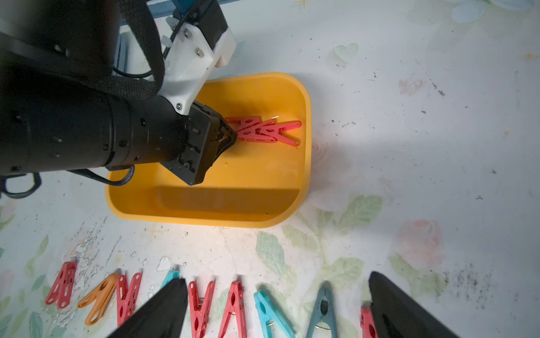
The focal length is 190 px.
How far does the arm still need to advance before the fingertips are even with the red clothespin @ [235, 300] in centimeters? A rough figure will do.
Looks like 7 centimeters.
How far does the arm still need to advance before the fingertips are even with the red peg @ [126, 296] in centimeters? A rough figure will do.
Looks like 9 centimeters.
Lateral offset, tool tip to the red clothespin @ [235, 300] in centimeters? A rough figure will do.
Close to 4 centimeters left.
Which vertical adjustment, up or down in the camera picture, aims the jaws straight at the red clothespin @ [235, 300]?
Down, as the camera sees it.
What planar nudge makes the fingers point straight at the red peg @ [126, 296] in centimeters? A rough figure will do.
I'd say 20 centimeters left and 16 centimeters down.
